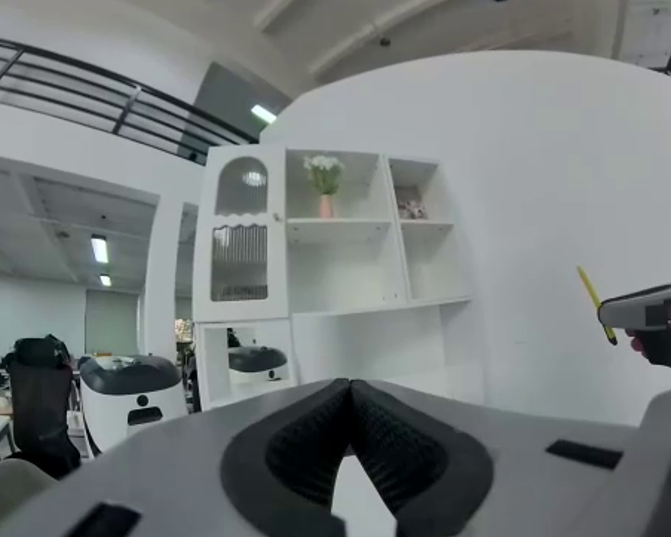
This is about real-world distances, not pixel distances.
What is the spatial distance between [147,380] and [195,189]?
176.5 cm

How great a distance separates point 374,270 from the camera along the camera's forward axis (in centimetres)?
100.3

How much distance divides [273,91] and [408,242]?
384.3 cm

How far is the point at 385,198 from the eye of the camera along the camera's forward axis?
85.9 cm

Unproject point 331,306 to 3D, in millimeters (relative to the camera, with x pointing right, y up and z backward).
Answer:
(-16, -161, -941)

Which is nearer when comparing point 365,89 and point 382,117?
point 382,117

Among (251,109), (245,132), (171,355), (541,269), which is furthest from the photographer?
(251,109)

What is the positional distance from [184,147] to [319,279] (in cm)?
241.2

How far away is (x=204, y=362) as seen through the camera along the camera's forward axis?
1.985 ft

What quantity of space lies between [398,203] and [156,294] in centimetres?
191.0

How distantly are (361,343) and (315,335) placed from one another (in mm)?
394

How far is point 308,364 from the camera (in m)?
1.597

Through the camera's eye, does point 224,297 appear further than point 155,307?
No

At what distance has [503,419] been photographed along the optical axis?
60 mm

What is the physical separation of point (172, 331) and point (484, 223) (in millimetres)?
2245

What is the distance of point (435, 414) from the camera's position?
0.231 ft

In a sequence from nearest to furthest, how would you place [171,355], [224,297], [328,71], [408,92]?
[224,297], [408,92], [171,355], [328,71]

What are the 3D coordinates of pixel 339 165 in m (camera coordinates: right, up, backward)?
(0.012, 0.403, -0.831)

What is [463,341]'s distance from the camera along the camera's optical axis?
845 mm

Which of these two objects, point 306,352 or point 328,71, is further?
point 328,71

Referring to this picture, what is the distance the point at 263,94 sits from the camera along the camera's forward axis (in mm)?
3193

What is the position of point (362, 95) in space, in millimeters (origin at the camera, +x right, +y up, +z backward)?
(219, 1465, -1616)

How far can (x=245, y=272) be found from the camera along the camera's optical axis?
2.217 feet
